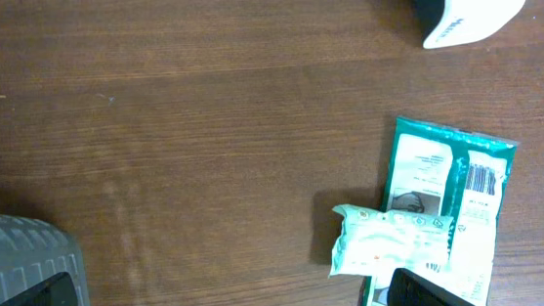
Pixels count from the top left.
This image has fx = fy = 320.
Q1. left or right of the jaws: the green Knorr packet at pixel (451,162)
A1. Right.

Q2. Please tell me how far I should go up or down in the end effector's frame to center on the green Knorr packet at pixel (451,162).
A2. 7.0 cm down.

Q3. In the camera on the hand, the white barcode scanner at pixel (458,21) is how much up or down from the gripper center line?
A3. 7.4 cm up.

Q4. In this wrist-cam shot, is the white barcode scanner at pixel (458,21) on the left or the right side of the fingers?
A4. Right.

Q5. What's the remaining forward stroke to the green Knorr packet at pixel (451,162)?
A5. 25.7 cm.

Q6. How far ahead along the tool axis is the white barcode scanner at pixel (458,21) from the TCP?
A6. 30.7 cm.

